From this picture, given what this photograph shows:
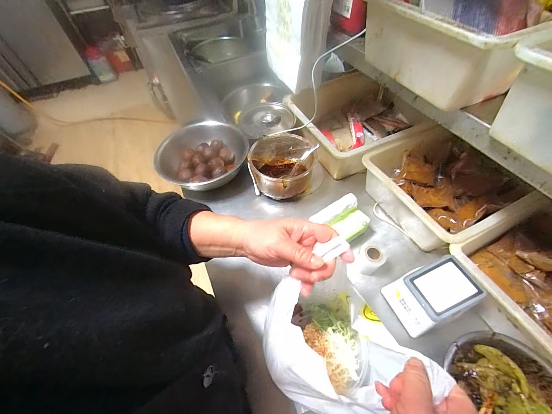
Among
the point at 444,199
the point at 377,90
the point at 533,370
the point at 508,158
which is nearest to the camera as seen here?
the point at 508,158

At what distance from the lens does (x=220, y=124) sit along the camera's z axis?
0.748m

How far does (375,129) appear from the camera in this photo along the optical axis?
2.734 feet

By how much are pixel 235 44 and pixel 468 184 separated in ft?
5.634

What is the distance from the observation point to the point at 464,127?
0.397 meters

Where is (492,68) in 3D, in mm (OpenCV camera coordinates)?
(290, -186, 321)

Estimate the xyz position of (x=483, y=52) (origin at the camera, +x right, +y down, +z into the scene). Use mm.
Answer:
(257, -191, 296)

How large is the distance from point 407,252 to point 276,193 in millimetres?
348

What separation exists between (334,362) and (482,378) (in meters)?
0.257

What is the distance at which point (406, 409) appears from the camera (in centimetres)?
18.6

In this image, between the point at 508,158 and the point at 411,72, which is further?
the point at 411,72

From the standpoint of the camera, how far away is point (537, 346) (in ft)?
1.277

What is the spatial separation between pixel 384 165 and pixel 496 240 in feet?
0.958

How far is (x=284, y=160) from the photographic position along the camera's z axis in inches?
26.37

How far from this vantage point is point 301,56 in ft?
2.341

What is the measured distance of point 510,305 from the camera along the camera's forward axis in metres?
0.390

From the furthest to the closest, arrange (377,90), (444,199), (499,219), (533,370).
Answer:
(377,90) > (444,199) > (499,219) > (533,370)

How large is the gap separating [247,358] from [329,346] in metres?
0.169

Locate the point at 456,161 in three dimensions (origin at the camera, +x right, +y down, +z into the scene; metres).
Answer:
(0.459, -0.116, 0.609)

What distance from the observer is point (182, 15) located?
1.632 meters

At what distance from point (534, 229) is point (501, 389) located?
1.300 ft

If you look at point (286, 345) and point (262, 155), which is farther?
point (262, 155)
